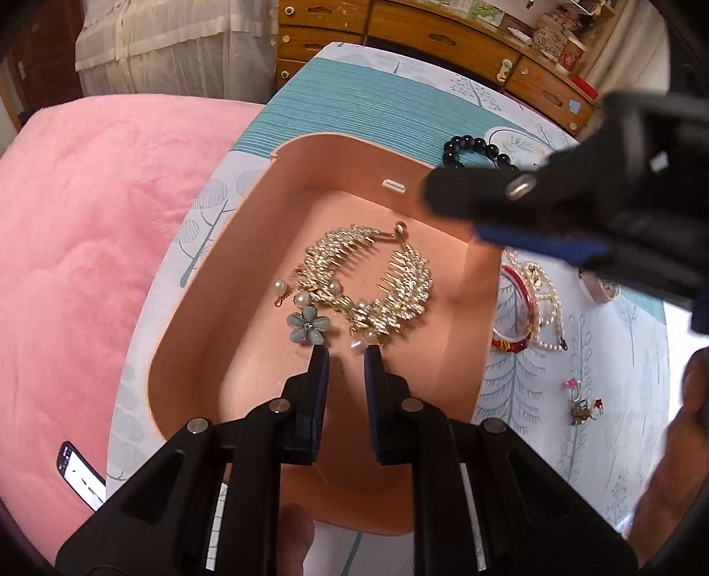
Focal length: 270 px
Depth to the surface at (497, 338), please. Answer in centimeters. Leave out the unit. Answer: 15.8
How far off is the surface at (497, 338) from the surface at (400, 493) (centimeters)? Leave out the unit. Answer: 11.4
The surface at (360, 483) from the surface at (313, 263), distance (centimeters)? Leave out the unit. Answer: 12.6
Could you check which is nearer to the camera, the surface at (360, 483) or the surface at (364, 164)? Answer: surface at (360, 483)
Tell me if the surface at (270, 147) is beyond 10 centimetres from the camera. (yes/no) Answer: Yes.
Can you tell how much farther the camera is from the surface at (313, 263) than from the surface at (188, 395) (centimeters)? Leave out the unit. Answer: 4.5
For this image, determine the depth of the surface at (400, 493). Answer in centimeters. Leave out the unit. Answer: 10.9
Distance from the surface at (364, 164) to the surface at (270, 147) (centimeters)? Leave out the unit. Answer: 9.6
